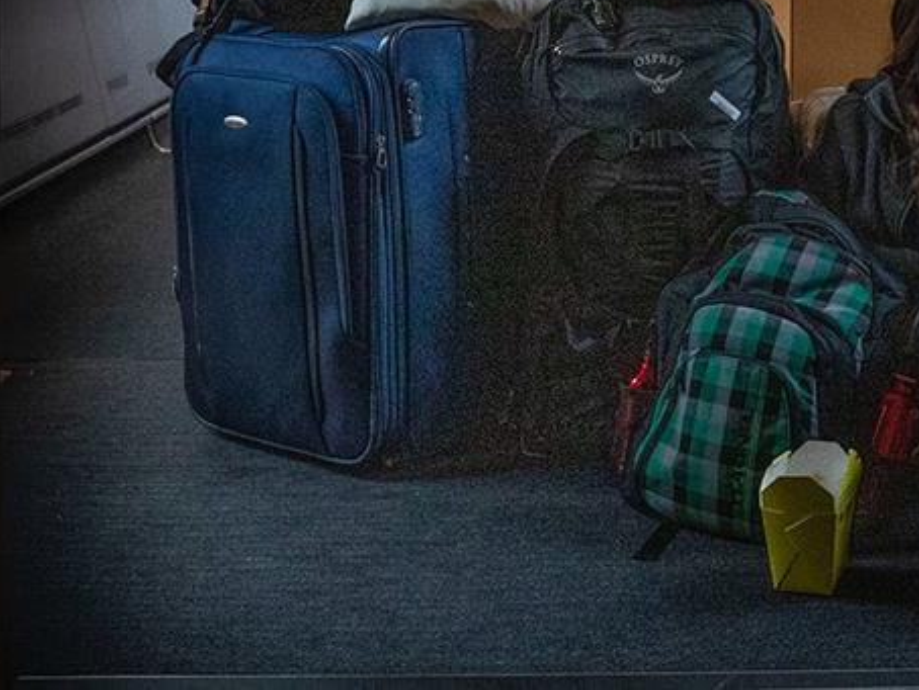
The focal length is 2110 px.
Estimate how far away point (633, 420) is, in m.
3.449
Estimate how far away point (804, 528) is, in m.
3.205
